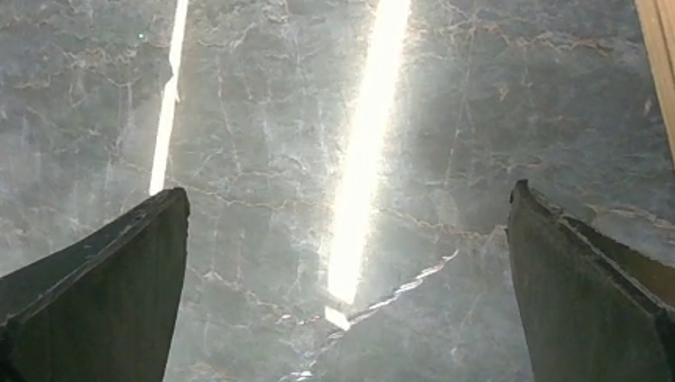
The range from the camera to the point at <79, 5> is 26 centimeters.
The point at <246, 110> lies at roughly 23 centimeters from the camera.
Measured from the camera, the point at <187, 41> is 24 centimeters away.
